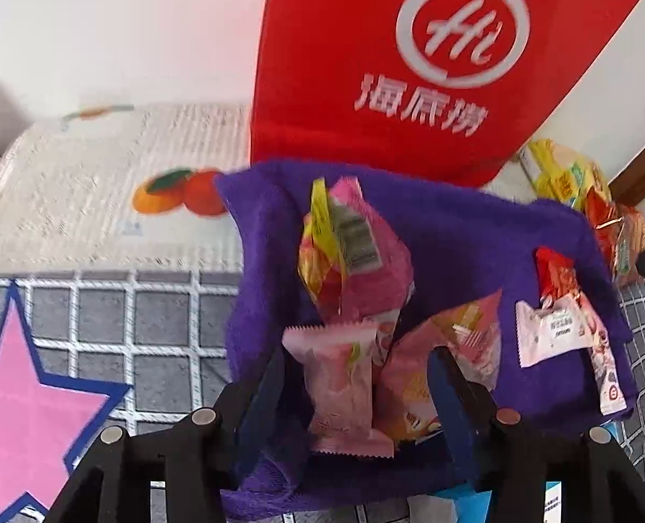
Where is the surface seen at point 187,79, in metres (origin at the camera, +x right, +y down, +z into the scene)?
(-0.136, -0.177, 0.267)

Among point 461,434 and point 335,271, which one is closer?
point 461,434

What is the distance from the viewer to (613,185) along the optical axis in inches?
18.60

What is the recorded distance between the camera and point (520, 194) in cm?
33.3

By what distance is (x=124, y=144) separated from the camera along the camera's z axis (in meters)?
0.246

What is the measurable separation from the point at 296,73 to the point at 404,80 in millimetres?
69

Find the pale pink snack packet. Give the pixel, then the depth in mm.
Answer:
[343,393], 139 mm

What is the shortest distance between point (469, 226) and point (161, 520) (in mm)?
311

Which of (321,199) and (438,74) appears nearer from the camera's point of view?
(321,199)

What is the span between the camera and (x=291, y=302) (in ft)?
0.628

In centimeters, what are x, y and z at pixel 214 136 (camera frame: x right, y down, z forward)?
(-9.9, -11.3, 27.2)

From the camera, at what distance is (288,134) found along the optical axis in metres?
0.223

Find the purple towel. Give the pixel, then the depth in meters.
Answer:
[468,241], 0.258 meters

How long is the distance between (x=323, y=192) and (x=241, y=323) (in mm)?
78

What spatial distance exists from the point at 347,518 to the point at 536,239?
291mm

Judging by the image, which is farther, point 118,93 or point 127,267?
point 118,93

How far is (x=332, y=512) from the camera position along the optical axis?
14.8 cm

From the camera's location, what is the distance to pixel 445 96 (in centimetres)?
19.1

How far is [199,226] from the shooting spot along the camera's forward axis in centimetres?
22.2
